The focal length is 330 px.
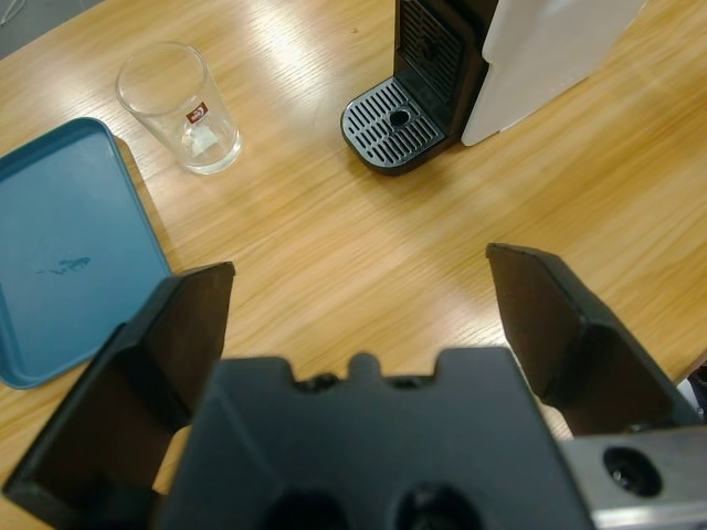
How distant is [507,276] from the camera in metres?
0.11

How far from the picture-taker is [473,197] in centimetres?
31.5

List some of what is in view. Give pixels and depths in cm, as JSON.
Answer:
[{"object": "blue tray", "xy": [66, 242], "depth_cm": 31.0}, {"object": "drip grate", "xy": [392, 125], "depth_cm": 30.5}]

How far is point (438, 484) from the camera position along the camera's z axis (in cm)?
4.1

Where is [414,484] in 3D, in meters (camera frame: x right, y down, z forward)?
(0.007, 0.025, 0.041)

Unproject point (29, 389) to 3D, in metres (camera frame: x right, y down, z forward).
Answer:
(-0.291, 0.090, 0.279)

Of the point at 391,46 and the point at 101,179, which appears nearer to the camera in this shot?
the point at 101,179

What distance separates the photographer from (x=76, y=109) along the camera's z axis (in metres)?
0.34

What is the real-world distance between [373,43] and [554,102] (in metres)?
0.20

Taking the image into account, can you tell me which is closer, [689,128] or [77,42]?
[689,128]

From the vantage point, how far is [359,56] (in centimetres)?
35.4

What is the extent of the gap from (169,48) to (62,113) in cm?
19.4

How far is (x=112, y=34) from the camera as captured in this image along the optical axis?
368 millimetres

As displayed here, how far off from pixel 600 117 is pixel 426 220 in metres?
0.21

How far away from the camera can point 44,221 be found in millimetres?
315

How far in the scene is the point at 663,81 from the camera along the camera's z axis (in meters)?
0.34

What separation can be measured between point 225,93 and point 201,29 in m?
0.10
